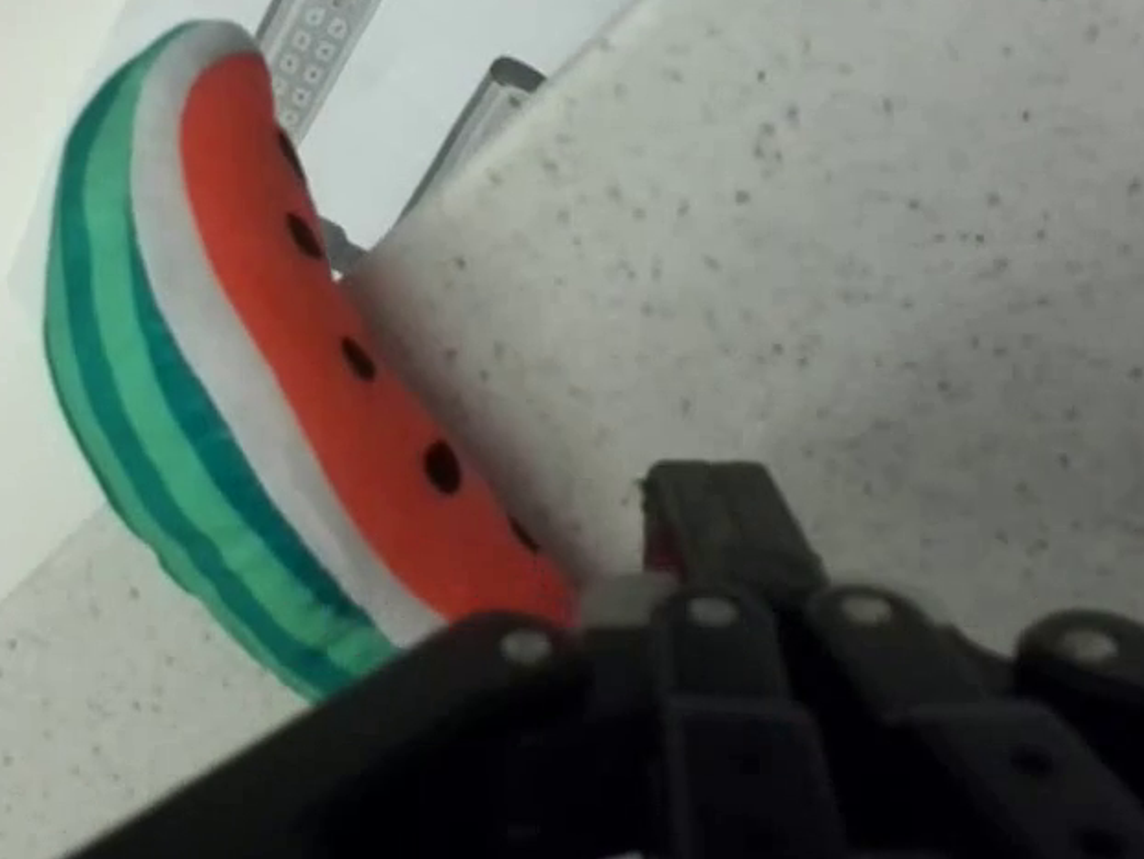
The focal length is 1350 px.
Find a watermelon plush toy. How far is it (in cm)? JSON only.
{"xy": [289, 481], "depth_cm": 19.7}
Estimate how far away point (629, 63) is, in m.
0.214
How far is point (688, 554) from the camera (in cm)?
14.3
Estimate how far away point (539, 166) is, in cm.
22.2
